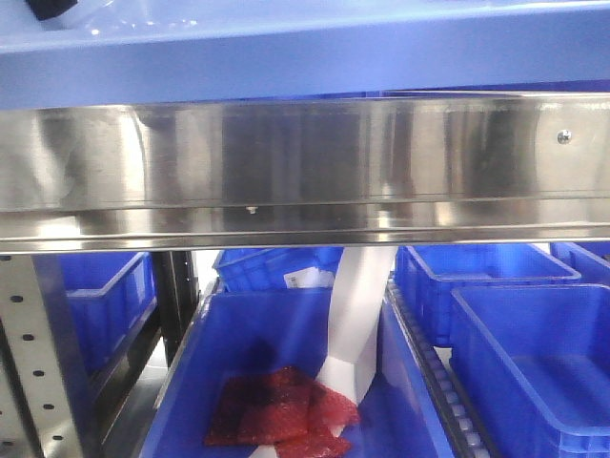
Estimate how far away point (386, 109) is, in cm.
30.1
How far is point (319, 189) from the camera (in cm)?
31.6
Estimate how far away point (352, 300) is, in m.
0.900
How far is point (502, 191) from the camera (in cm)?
31.9
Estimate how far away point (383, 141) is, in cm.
30.6
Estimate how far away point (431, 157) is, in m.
0.309
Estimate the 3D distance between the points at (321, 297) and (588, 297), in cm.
54.8
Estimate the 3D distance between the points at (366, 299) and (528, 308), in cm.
34.8
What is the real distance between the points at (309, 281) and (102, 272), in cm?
73.3
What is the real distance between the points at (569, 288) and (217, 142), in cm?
90.8
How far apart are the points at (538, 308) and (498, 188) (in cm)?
75.1
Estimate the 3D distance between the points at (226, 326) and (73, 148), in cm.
68.1
